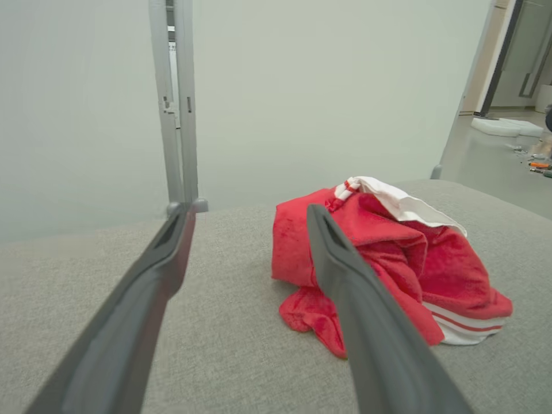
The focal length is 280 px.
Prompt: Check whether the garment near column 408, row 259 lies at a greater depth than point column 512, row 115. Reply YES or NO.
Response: NO.

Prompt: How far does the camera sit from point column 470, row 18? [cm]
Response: That's 89.9 cm.

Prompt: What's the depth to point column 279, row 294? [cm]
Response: About 28.6 cm.

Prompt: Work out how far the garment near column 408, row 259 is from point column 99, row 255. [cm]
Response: ~32.8 cm

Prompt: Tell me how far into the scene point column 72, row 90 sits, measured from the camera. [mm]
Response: It's 502 mm away.

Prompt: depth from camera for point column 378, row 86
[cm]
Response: It's roughly 85.2 cm from the lens.

